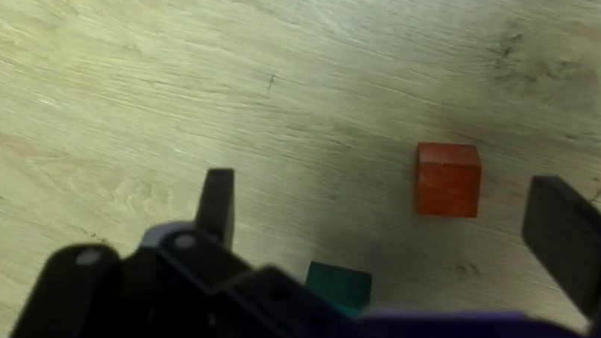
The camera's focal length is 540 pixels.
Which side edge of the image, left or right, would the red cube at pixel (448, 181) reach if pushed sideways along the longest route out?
Left.
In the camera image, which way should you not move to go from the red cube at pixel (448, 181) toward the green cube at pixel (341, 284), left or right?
Right.
